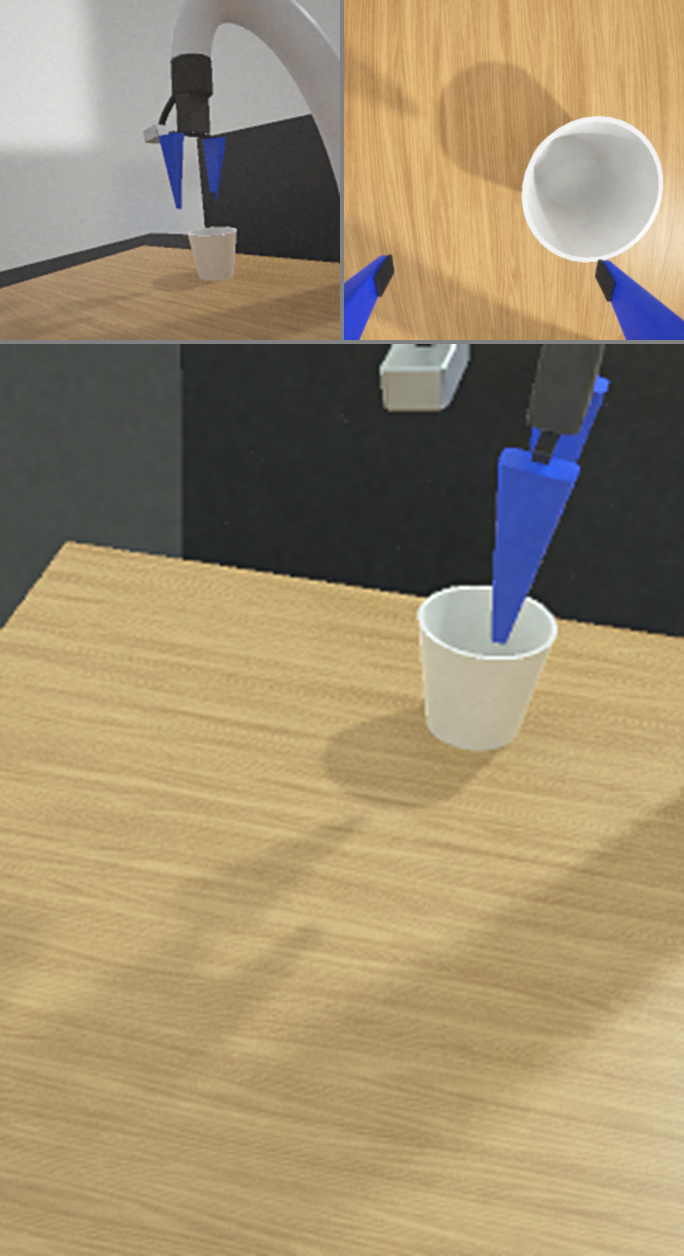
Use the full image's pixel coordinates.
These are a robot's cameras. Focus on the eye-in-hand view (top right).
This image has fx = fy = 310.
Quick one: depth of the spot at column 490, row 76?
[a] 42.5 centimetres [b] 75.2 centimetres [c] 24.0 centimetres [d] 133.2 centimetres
c
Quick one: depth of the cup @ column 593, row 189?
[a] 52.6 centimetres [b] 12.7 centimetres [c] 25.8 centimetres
c
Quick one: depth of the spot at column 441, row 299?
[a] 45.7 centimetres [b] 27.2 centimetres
b
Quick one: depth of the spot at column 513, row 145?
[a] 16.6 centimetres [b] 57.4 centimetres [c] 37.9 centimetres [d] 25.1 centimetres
d
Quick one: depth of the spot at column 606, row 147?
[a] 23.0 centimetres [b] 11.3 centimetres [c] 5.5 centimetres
a
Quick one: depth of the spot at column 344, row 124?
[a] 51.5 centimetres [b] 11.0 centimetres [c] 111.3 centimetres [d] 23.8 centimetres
d
